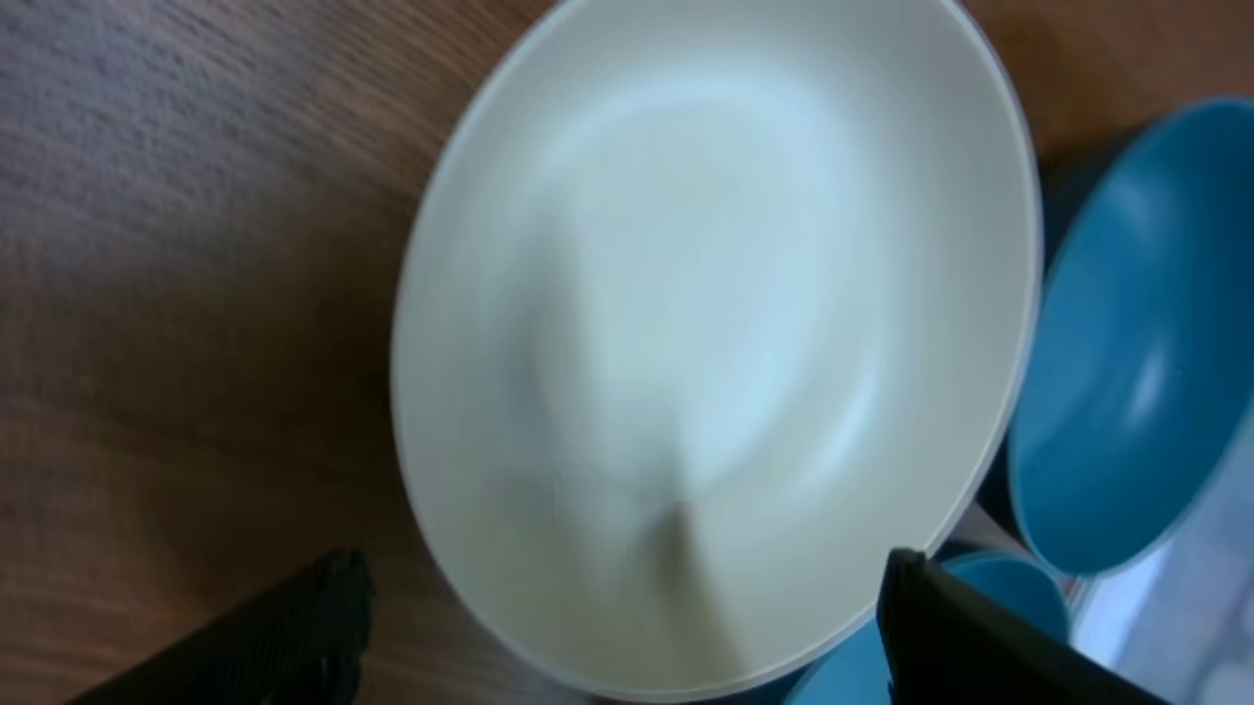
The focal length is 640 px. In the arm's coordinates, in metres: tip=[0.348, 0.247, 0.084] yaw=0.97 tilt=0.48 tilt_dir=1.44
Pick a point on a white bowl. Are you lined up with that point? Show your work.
White bowl: at (716, 310)
Spot straight below the gripper: (485, 399)
Error right in the image ≈ 0.079 m
Error up in the image ≈ 0.019 m
Image right, in the arm's axes = (cos(yaw), sin(yaw)) = (cos(0.97), sin(0.97)) = (0.565, 0.825)
Image up, in the arm's axes = (-sin(yaw), cos(yaw)) = (-0.825, 0.565)
Move = error right × image right + error up × image up = 0.079 × (0.565, 0.825) + 0.019 × (-0.825, 0.565) = (0.029, 0.076) m
Goal = tip + move = (0.348, 0.247) + (0.029, 0.076) = (0.377, 0.323) m
Distance to move = √(0.029² + 0.076²) = 0.081 m
Lined up (within 0.02 m)? 0.081 ≥ 0.02, so no
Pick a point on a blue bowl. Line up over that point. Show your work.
Blue bowl: at (1139, 382)
Spot straight below the gripper: (485, 399)
Error right in the image ≈ 0.330 m
Error up in the image ≈ -0.032 m, after correcting for the viewing angle (in raw pixels, the point is above the landing spot)
Image right, in the arm's axes = (cos(yaw), sin(yaw)) = (cos(0.97), sin(0.97)) = (0.565, 0.825)
Image up, in the arm's axes = (-sin(yaw), cos(yaw)) = (-0.825, 0.565)
Move = error right × image right + error up × image up = 0.330 × (0.565, 0.825) + (-0.032) × (-0.825, 0.565) = (0.213, 0.254) m
Goal = tip + move = (0.348, 0.247) + (0.213, 0.254) = (0.561, 0.501) m
Distance to move = √(0.213² + 0.254²) = 0.331 m
Lined up before the move (within 0.02 m)? 0.331 ≥ 0.02, so no
